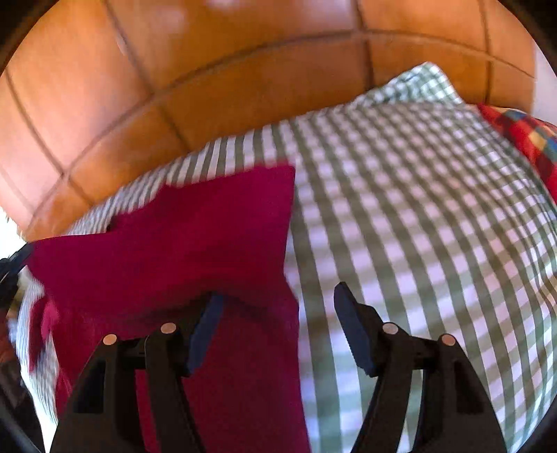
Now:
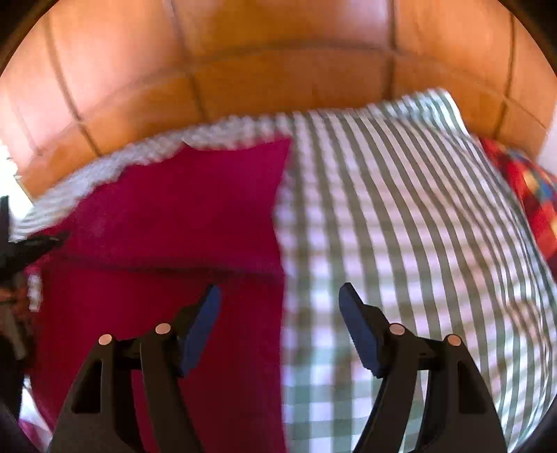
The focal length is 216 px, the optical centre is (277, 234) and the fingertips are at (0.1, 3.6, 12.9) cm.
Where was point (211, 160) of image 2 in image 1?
[202, 194]
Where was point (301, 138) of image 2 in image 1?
[290, 153]
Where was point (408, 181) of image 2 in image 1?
[413, 172]
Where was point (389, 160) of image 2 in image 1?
[388, 153]
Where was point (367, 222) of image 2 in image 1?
[377, 232]
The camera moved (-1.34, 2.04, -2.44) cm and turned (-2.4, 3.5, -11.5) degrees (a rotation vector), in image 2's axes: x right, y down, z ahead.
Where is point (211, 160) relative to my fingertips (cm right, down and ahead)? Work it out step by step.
Same point in image 1: (202, 194)
Lens distortion: too large to triangulate
Depth ≈ 29.8 cm
Right of the camera ≈ -9.8 cm
Down from the camera ≈ -11.0 cm
From the fingertips = (right, down, depth) − fingertips = (-9.8, -11.0, 29.8) − (0.1, 3.6, 12.9) = (-9.9, -14.6, 16.9) cm
Would the fingertips close on that exact spot? no
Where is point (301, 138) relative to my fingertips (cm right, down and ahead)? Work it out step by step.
Same point in image 1: (290, 153)
Lens distortion: small
Corrected for the turn = (290, 153) rotated by (2.4, -3.5, 11.5) degrees = (294, 146)
Shift in y = 146 − 138 = 8 px, too small to triangulate
Depth ≈ 31.0 cm
Right of the camera ≈ 3.7 cm
Down from the camera ≈ -14.7 cm
From the fingertips = (right, down, depth) − fingertips = (3.7, -14.7, 31.0) − (0.1, 3.6, 12.9) = (3.6, -18.3, 18.1) cm
Would the fingertips close on that exact spot? no
